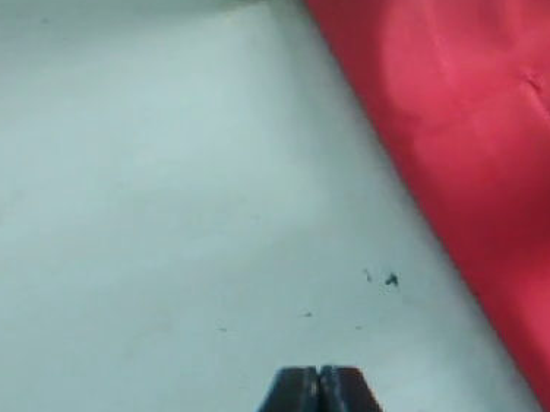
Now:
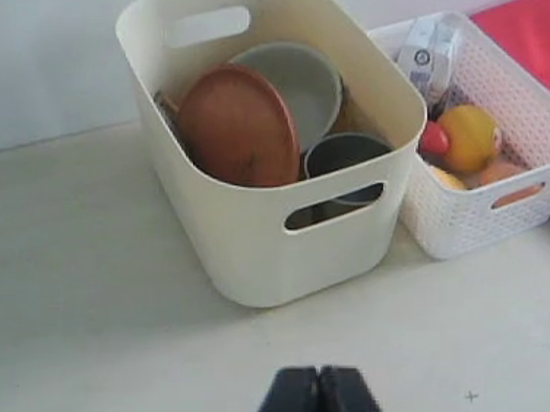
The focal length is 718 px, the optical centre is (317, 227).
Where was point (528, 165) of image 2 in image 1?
out of view
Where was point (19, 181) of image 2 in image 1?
out of view
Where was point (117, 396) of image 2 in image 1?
[77, 103]
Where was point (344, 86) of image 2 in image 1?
out of view
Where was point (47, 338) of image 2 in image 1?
out of view
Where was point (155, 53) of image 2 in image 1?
out of view
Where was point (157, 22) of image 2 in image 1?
out of view
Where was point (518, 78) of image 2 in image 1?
out of view
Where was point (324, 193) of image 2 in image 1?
out of view
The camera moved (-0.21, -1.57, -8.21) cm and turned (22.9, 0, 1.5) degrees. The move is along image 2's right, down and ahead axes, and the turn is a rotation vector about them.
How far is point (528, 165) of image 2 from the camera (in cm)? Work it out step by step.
Match in image 1: out of view, so can't triangulate
Depth by eye ≈ 63.6 cm
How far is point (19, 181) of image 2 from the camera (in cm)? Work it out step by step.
Match in image 1: out of view, so can't triangulate
Depth by eye ≈ 64.1 cm
